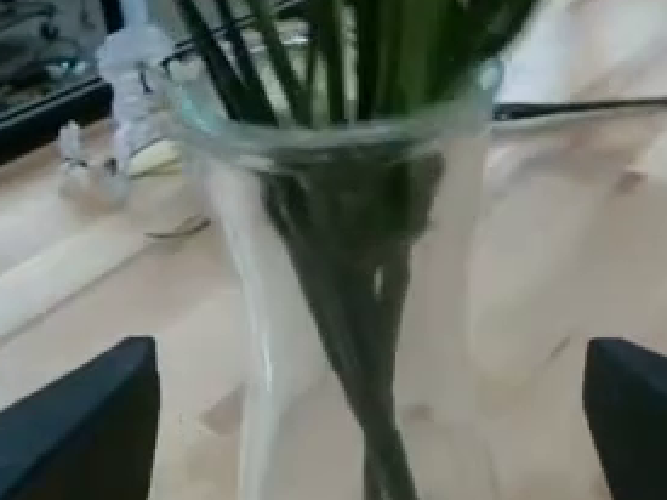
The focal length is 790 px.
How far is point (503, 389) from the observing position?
0.829 feet

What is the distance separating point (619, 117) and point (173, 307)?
0.816 feet

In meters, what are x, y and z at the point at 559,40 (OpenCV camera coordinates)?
(0.142, -0.133, 0.499)

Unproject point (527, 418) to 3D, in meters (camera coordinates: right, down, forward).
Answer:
(0.059, 0.051, 0.242)

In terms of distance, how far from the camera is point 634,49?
0.48 meters

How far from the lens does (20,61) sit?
2976 mm

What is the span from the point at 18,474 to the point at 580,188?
31.7 centimetres

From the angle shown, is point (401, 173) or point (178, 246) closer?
point (401, 173)

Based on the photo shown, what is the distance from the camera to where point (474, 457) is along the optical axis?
228 millimetres

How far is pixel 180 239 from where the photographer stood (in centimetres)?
34.1

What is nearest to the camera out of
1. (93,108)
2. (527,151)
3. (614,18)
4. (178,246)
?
(178,246)

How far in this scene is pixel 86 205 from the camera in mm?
373

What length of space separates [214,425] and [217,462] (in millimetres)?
15

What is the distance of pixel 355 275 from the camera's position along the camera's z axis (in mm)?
116

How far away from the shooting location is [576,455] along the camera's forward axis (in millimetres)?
229

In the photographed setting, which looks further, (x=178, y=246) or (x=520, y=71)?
(x=520, y=71)

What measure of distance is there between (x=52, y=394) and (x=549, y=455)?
0.18 meters

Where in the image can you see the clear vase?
(357, 348)
